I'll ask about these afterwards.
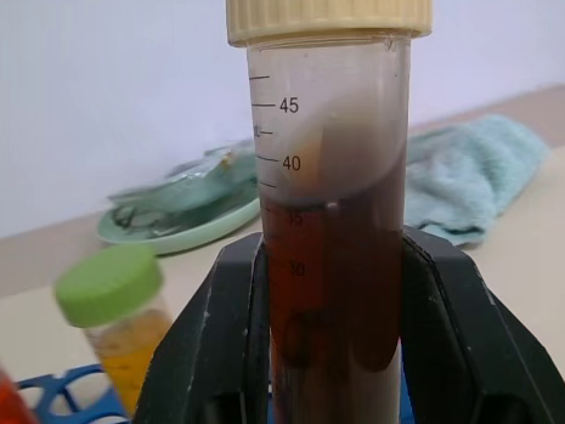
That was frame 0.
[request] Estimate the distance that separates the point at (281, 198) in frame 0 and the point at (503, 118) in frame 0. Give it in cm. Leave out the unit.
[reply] 38.3
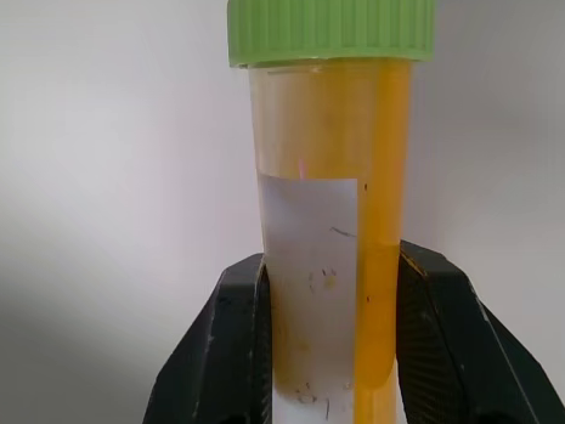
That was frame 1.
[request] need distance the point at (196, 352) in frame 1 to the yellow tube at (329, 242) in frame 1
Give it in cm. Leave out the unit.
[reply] 2.6
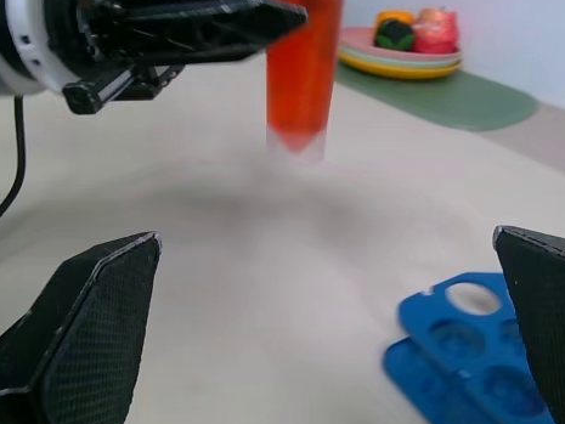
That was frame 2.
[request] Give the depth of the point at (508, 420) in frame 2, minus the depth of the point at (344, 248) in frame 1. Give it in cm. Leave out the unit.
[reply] 12.3
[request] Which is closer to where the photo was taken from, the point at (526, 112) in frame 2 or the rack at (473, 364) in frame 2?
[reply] rack at (473, 364) in frame 2
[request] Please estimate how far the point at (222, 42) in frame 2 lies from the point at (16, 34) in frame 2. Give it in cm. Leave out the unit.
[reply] 9.0
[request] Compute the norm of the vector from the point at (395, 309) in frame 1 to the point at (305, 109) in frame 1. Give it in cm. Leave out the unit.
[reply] 4.0
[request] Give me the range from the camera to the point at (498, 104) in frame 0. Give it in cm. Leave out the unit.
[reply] 61.8
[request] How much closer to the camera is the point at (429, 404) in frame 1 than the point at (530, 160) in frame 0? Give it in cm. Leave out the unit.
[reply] 30.5
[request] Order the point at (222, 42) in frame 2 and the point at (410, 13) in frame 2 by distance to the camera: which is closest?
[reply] point at (222, 42) in frame 2
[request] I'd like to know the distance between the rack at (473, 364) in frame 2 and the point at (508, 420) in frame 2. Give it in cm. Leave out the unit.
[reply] 3.0
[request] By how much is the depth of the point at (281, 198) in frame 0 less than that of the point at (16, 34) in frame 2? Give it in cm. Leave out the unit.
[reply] 12.2
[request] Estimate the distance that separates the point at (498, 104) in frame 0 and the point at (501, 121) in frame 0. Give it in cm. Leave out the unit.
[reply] 24.8
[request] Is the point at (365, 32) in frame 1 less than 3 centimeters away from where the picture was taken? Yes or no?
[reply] No
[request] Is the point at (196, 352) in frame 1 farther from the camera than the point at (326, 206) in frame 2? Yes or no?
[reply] No
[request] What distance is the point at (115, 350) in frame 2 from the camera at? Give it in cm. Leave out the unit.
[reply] 7.6
